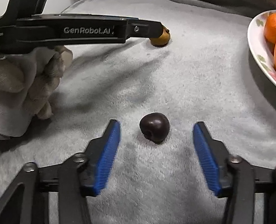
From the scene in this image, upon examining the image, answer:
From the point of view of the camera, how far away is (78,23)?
101 millimetres

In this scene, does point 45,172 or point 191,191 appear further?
point 191,191

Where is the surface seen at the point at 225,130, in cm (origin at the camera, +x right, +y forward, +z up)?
(7.2, 13.2, -1.8)

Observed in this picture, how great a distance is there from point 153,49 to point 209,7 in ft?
0.452

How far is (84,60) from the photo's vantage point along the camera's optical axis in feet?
0.767

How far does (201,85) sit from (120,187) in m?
0.120

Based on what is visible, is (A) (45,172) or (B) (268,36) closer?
(A) (45,172)

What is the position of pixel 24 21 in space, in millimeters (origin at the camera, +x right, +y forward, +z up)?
(-77, 85, 55)

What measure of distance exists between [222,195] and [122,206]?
82 millimetres

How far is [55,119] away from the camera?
0.611 ft

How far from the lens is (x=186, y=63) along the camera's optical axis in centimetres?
18.0

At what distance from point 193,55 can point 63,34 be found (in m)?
0.144

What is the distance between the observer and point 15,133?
159 millimetres

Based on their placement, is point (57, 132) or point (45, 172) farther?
point (57, 132)

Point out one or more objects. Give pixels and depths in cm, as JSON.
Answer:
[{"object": "dark cherry", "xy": [154, 127], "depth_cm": 13.6}]

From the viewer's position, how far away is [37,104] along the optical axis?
0.507 ft

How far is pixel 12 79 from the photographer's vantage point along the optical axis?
0.113 metres

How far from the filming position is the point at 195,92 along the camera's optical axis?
6.28 inches
